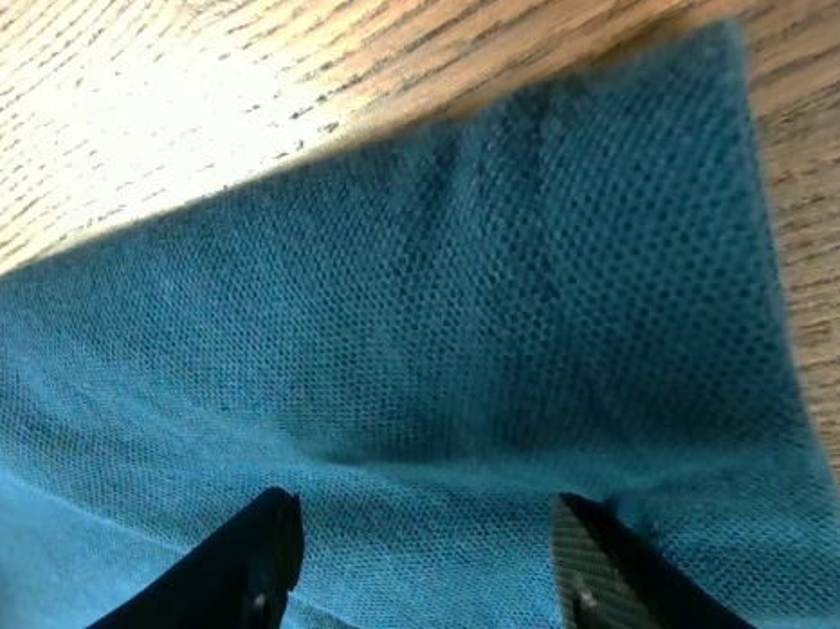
Question: Say how far the tool tip is from the blue knit.
Answer: 0.033 metres

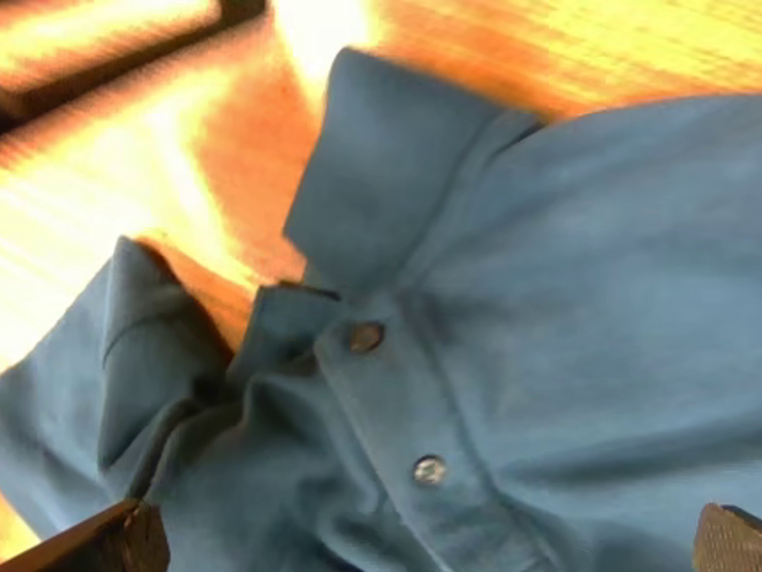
Question: Say how far the tool tip is from the shirt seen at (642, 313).
Answer: 0.135 metres

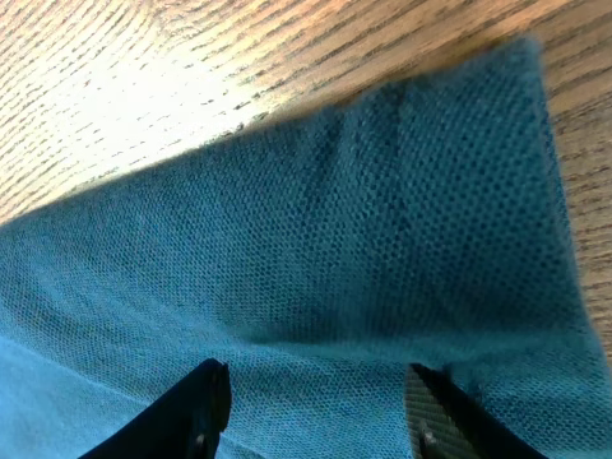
Question: Say how far the tool tip is from the blue knit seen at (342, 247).
Answer: 0.033 metres

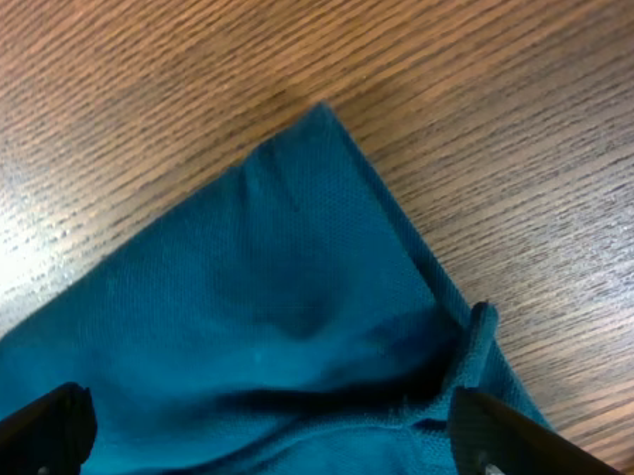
Question: Say how far the tool tip is from the blue knit.
Answer: 0.052 metres

